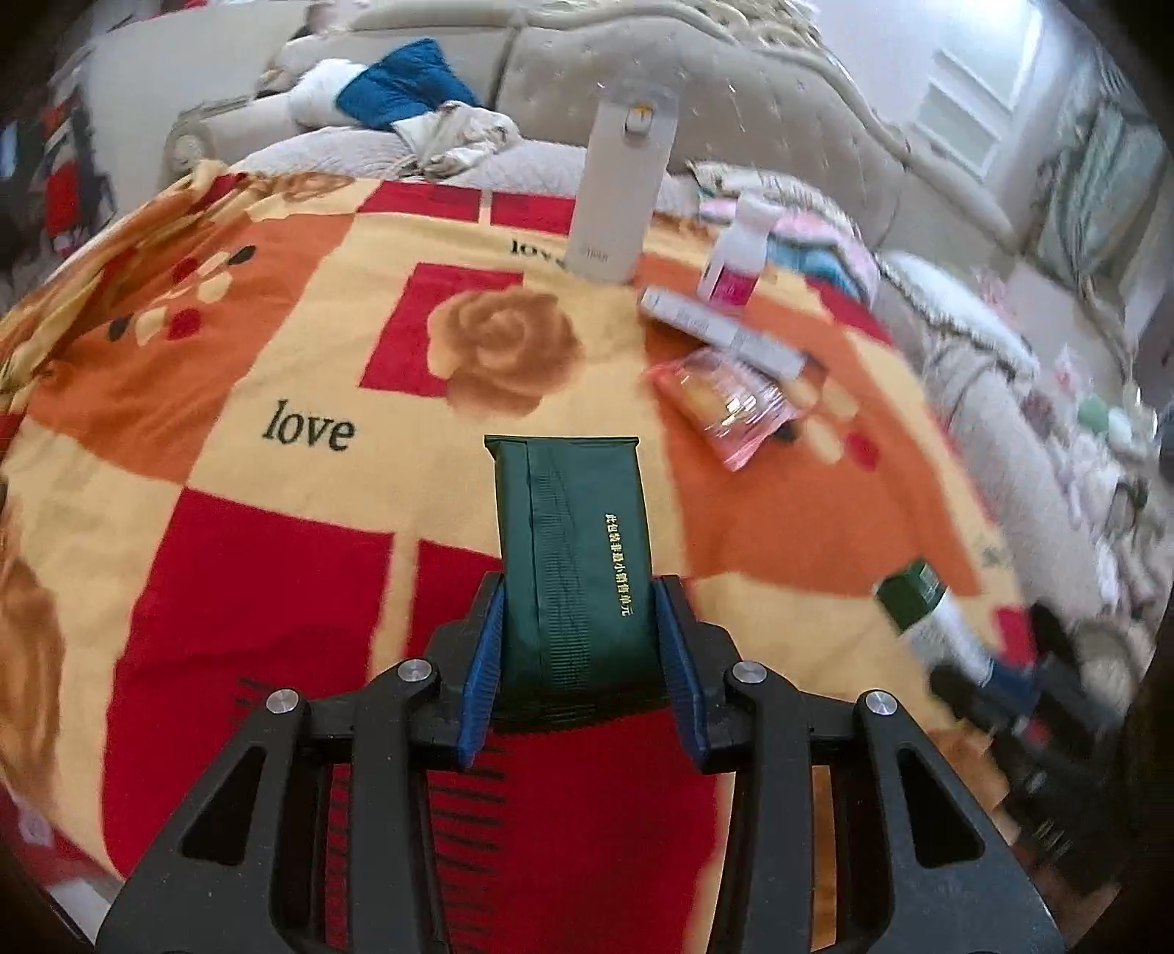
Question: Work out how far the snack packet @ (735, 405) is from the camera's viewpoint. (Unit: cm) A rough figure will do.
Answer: About 25 centimeters.

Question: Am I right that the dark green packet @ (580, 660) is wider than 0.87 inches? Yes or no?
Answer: yes

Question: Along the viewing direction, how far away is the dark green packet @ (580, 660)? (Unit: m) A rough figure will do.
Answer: Roughly 0.11 meters from the viewpoint.

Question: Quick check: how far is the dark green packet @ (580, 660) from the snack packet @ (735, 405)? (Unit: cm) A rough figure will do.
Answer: It's about 19 centimeters.

